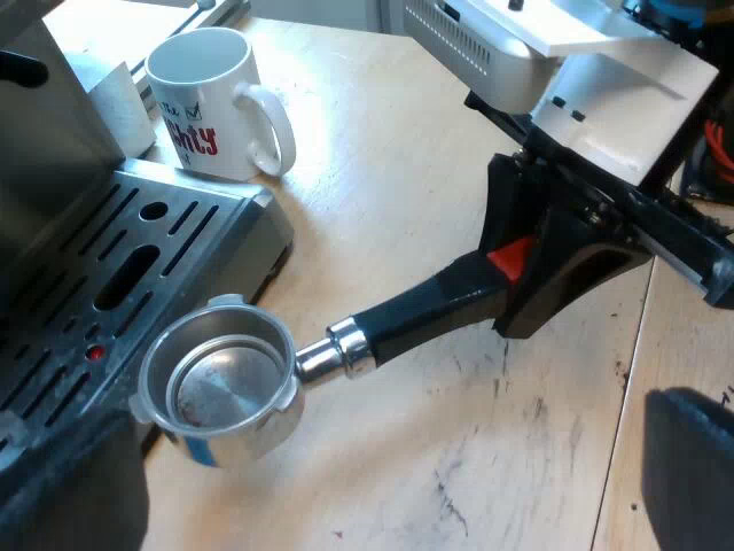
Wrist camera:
Compared to the empty holder at (229, 385), how much farther from the lens is the espresso machine at (46, 126)? In mm, please. No need to be exact. Answer in JSON.
=> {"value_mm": 164}
Say the depth of the mug at (212, 98). In mm, please. No need to be exact. Answer in JSON.
=> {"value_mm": 510}
Could you estimate how far the dark handle at (424, 310) is from the camera? In mm, please. No need to be exact. Answer in JSON.
=> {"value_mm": 302}
How far do you reckon the espresso machine at (46, 126) is from the mug at (212, 98)? In mm, please. No need to be exact. Answer in JSON.
=> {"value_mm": 116}
Checking: how far is point (700, 62) from my camera right now? In mm, please. No need to be exact. Answer in JSON.
=> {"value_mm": 247}
Is point (80, 60) more in the foreground than point (86, 362)? Answer in JSON.
=> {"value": false}
Out of point (383, 39) and point (650, 185), which one is the farther away? Answer in JSON.
=> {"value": "point (383, 39)"}
How far off is point (387, 245) from whoever took this picture? In mm, please. No need to be exact. Answer in JSON.
=> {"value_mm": 508}
